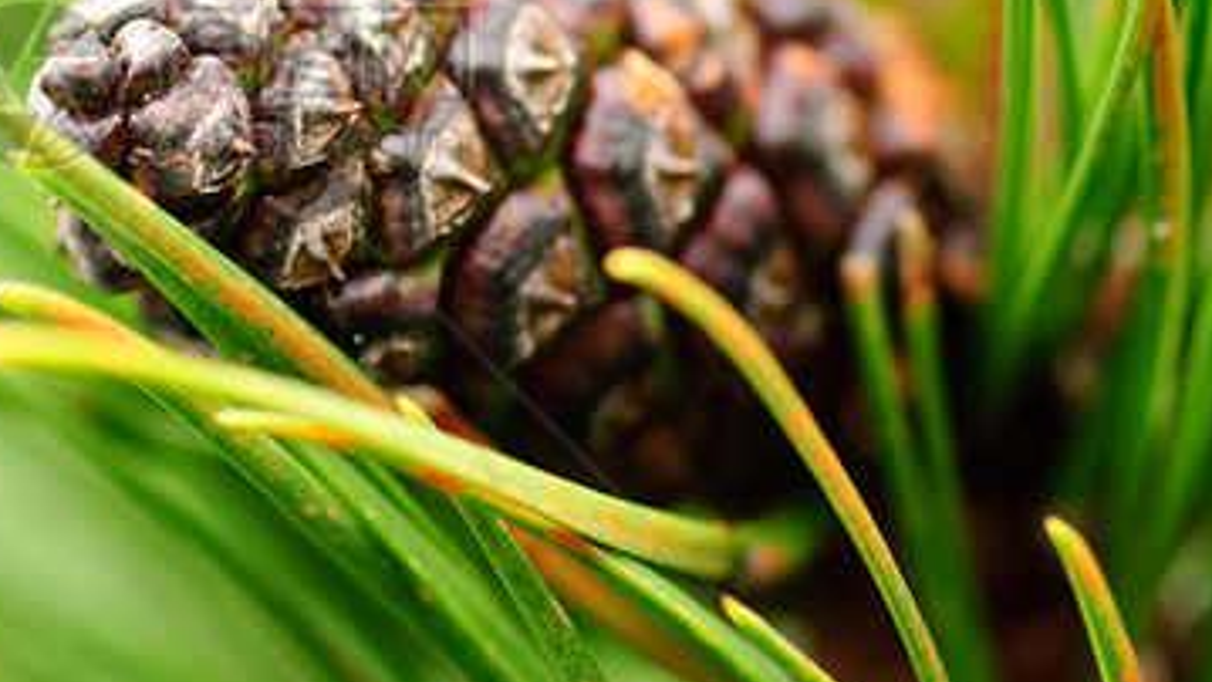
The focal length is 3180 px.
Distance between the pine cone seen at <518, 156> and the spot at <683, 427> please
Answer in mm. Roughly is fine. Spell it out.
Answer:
Fifteen millimetres.
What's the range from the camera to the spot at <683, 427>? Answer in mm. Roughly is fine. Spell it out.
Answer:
One hundred sixteen millimetres.
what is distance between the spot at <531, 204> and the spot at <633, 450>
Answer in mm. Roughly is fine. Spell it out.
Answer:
Fourteen millimetres.
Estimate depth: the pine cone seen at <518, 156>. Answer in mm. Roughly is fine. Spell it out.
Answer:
One hundred seven millimetres.
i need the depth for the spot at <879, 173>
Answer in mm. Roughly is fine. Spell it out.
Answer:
One hundred twenty millimetres.
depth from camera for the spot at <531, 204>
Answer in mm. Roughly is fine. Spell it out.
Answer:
One hundred seven millimetres.
